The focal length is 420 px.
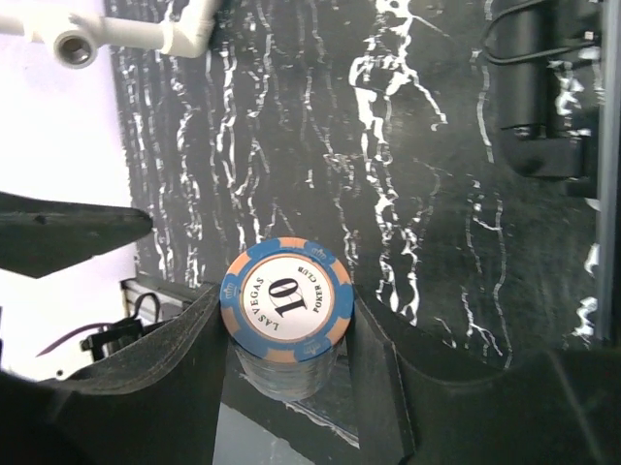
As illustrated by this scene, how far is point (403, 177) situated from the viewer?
0.963ft

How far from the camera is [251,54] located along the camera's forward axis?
0.407 meters

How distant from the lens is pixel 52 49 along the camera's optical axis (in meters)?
0.356

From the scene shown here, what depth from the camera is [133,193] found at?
0.731 metres

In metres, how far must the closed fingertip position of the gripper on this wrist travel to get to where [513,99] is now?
0.152

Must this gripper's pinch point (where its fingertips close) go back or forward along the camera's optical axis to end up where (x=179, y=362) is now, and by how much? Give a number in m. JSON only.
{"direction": "back", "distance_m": 0.068}

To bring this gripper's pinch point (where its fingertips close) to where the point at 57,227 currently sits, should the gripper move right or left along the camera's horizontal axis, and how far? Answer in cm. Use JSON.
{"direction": "left", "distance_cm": 8.9}

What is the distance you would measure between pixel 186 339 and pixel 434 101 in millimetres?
231

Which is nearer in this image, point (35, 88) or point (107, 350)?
point (107, 350)

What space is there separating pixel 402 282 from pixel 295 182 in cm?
13.7

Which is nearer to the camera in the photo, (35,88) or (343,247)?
(343,247)

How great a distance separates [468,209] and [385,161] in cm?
7.1

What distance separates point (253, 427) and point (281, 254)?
0.446 metres

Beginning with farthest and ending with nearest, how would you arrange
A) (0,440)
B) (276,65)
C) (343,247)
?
(276,65) → (343,247) → (0,440)

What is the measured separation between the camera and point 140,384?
0.206 ft

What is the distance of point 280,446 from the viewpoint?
46.2cm

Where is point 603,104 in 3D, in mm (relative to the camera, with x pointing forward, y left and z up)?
(160, -109, 48)

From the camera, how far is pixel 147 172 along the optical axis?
0.661m

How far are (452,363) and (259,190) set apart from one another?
36.6 cm

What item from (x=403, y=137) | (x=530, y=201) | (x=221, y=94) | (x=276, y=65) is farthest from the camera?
(x=221, y=94)

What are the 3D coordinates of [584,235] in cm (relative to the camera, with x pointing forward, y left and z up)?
(21.5, -13.7, -0.2)

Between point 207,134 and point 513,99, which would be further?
point 207,134

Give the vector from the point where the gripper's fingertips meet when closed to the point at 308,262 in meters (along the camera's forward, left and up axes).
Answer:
(-0.019, -0.007, 0.011)

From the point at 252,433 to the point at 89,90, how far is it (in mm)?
686

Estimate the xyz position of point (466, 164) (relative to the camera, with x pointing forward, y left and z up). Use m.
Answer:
(0.257, -0.093, 0.041)

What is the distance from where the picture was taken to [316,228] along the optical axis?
369 millimetres

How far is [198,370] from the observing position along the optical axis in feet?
0.314
